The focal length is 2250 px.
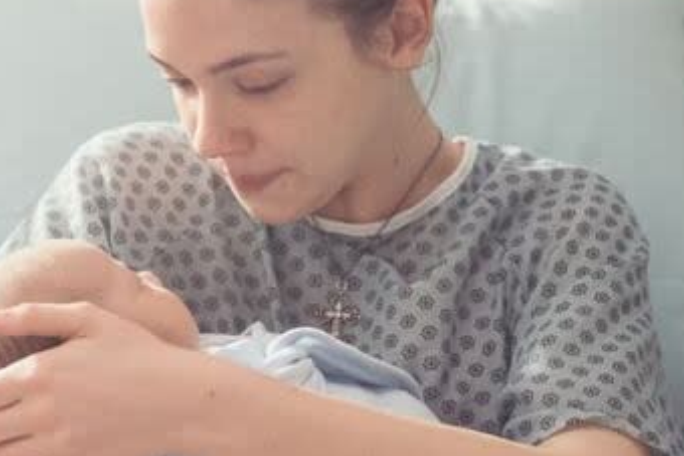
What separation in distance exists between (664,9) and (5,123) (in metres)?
0.63

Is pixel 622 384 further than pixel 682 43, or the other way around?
pixel 682 43

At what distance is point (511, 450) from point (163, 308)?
24cm

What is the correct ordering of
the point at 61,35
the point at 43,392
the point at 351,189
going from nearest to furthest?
the point at 43,392 < the point at 351,189 < the point at 61,35

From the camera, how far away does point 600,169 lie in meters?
1.95

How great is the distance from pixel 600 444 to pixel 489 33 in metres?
0.64

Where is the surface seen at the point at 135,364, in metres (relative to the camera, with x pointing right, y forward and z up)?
(-0.13, 1.37, -0.08)

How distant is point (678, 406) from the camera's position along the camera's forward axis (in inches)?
75.0

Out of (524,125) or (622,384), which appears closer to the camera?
(622,384)

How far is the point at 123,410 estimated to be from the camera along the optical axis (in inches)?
53.3

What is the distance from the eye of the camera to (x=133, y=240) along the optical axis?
1567mm

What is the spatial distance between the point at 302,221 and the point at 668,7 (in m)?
0.61

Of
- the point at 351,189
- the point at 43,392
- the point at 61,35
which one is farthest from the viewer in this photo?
the point at 61,35

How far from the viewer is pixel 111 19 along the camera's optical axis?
194 centimetres

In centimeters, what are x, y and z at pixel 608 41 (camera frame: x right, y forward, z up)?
(24, 204, 17)

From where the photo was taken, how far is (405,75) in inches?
63.3

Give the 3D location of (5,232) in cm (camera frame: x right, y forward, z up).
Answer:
(-28, 184, 0)

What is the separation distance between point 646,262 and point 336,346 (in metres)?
0.25

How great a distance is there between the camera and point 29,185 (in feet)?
6.05

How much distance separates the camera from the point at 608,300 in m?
1.54

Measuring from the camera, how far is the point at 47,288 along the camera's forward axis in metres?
1.38

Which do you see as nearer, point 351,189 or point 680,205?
point 351,189

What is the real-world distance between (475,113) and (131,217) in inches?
19.1
